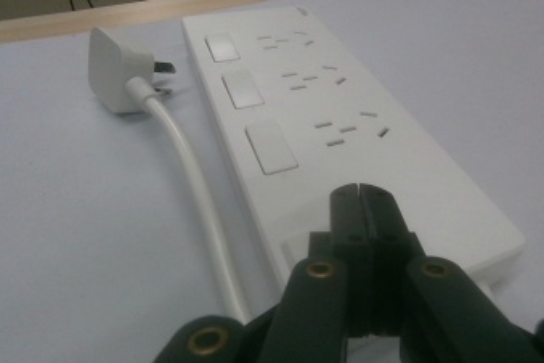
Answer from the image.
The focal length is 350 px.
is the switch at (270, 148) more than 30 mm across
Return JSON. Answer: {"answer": false}
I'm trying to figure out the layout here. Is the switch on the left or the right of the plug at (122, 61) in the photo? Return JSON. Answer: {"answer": "right"}
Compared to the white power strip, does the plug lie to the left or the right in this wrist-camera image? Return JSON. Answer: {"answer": "left"}
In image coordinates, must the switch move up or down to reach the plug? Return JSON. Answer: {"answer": "up"}
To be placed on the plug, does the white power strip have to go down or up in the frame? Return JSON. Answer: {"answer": "up"}
